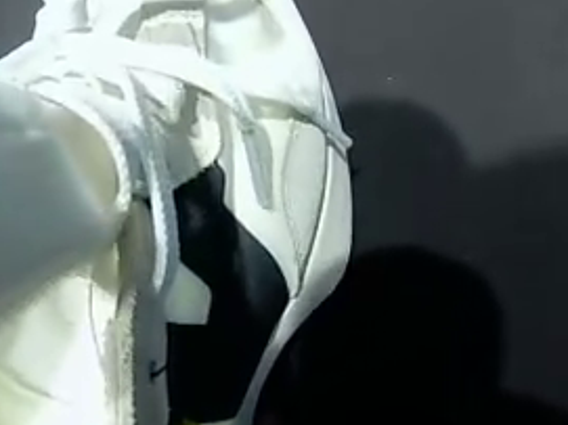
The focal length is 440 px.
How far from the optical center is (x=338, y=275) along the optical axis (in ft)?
0.500

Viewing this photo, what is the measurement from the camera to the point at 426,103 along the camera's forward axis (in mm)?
160

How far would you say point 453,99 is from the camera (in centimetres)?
15.8

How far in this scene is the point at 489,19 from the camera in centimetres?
15.9

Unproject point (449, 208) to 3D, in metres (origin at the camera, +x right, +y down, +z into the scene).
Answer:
(0.060, -0.003, 0.152)

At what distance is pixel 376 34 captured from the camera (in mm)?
168

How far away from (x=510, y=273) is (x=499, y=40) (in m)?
0.089

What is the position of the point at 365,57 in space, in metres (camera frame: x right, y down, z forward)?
(0.035, -0.060, 0.167)

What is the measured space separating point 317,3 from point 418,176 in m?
0.083

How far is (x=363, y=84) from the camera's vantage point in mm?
165

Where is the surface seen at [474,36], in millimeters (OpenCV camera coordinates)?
(82, -70, 160)

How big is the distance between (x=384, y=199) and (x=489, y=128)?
0.051 metres

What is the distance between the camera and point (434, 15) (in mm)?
164

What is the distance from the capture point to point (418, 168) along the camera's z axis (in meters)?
0.157

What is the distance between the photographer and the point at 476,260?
0.483ft
